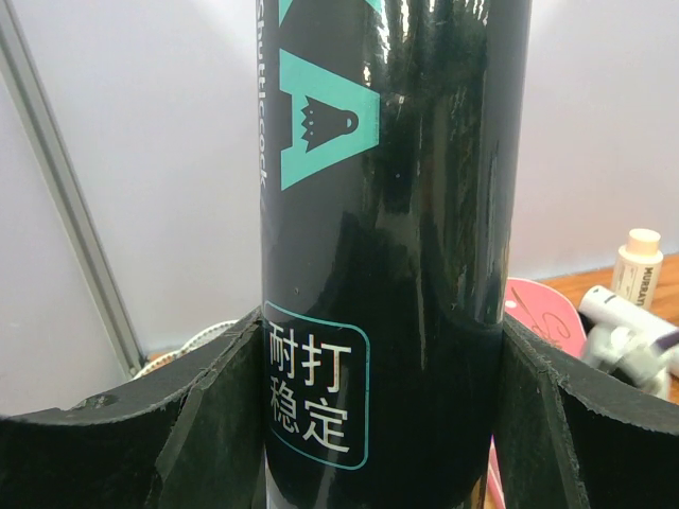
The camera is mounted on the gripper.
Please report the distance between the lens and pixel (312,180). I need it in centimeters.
9.2

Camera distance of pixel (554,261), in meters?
0.926

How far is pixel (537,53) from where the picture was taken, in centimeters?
73.4

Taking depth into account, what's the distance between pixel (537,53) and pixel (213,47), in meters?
0.511

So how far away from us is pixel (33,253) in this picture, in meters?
0.613

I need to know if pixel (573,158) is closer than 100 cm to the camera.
Yes.

